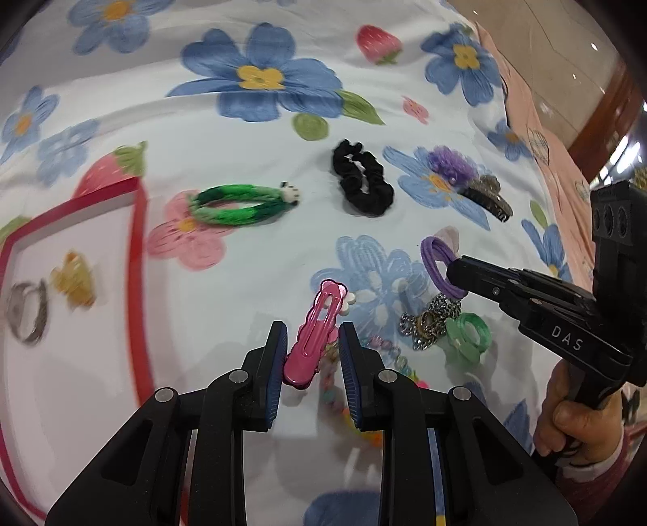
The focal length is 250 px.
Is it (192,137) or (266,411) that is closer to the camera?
(266,411)

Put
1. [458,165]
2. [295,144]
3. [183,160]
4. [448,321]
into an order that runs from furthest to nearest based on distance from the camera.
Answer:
[458,165] > [295,144] > [183,160] > [448,321]

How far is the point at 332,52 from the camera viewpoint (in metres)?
0.350

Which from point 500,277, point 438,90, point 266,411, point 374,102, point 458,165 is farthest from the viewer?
point 438,90

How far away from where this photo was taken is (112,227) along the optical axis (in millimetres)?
169

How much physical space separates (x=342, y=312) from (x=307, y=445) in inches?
3.33

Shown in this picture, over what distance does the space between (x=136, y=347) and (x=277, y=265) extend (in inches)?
4.47

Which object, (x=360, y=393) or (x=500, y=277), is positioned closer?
(x=360, y=393)

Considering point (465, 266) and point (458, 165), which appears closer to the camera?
point (465, 266)

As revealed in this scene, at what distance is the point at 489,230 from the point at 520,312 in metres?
0.214

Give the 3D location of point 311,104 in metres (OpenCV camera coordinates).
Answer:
(0.000, -0.234, 0.307)

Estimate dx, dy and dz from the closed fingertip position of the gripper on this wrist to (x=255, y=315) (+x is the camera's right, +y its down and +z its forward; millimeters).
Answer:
(-37, -3, 30)

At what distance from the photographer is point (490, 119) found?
1.336 feet

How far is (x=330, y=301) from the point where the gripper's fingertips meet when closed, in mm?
19

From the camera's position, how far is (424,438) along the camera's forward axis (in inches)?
1.96

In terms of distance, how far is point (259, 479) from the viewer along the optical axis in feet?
0.340

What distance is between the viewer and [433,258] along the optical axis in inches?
6.26

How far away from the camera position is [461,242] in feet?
0.777

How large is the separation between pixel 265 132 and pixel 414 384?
27.3 centimetres

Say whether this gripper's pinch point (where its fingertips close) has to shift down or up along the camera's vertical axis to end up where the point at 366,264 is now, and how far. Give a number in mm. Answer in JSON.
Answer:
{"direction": "up", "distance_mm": 36}

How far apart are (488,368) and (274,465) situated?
0.605ft

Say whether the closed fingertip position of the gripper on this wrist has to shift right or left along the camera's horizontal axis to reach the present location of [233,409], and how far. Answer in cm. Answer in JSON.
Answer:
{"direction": "left", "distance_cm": 2.3}

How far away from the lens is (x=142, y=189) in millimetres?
172

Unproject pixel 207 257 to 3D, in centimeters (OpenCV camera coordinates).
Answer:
(-7.7, -0.7, 17.4)

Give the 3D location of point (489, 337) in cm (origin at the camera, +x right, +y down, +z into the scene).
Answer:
(14.1, 5.6, 15.6)

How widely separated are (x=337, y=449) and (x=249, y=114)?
34.3 centimetres

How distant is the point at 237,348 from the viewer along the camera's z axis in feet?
0.481
